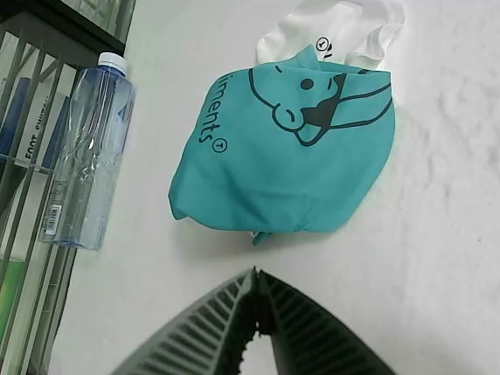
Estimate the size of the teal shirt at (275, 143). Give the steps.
True span ~ 15.2 cm
Endpoints: (198, 118), (377, 176)
Apparent span = sqrt((377 - 198)**2 + (176 - 118)**2) = 188 px
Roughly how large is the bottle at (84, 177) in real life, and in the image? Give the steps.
True span ~ 23.1 cm
Endpoints: (69, 245), (113, 54)
Apparent span = sqrt((113 - 69)**2 + (245 - 54)**2) = 196 px
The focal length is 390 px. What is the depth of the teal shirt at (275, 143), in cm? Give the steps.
Depth = focal length * true span / apparent span = 390 * 15.2 / 188 = 31.5 cm
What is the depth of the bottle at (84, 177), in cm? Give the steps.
Depth = focal length * true span / apparent span = 390 * 23.1 / 196 = 46.0 cm
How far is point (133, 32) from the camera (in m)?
0.54
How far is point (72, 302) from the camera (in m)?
0.46
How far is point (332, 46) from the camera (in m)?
0.34
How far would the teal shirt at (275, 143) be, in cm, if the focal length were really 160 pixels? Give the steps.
Depth = focal length * true span / apparent span = 160 * 15.2 / 188 = 12.9 cm
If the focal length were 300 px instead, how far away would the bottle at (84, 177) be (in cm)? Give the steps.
Depth = focal length * true span / apparent span = 300 * 23.1 / 196 = 35.4 cm
